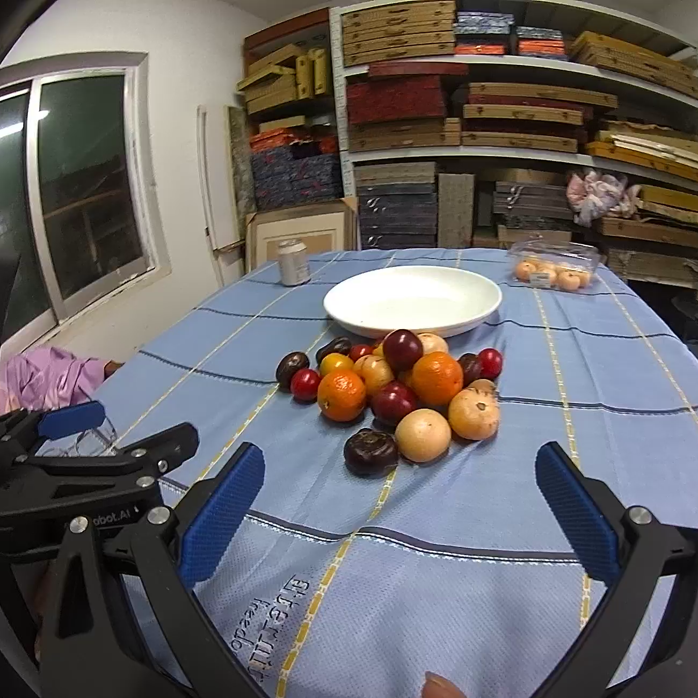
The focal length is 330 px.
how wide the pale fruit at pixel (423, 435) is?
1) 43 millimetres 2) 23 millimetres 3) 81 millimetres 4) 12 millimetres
1)
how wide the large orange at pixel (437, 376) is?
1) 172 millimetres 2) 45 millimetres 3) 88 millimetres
2)
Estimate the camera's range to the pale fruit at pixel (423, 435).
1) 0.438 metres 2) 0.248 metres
2)
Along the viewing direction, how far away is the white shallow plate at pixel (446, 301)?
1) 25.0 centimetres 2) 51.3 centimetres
2)
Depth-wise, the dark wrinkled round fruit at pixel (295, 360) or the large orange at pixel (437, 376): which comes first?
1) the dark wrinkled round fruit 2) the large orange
2)
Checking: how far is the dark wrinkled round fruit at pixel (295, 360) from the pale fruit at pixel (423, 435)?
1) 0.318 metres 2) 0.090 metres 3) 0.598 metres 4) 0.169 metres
4)
